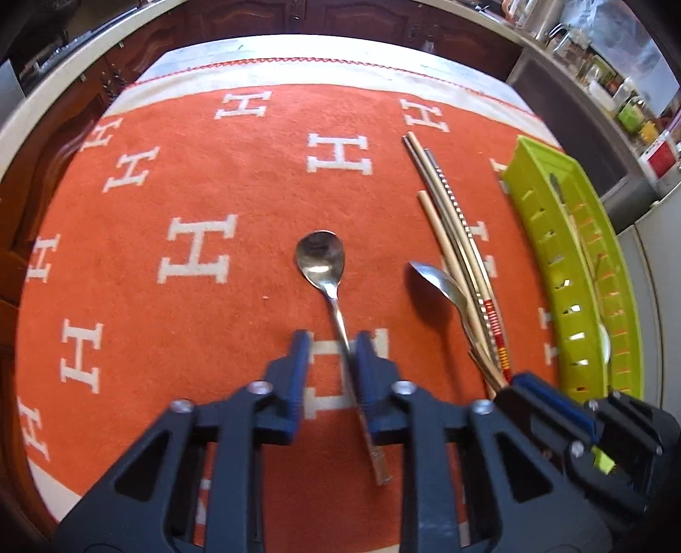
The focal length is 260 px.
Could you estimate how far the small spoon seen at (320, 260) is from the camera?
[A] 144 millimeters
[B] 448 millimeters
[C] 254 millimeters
A

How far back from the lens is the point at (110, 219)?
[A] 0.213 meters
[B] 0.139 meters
B

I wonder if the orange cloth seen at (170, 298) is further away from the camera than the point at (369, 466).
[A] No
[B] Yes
B

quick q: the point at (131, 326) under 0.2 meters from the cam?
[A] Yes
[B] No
A

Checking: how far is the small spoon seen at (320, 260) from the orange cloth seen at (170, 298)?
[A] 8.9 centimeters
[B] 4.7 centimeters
A

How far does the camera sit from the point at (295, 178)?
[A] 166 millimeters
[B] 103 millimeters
A

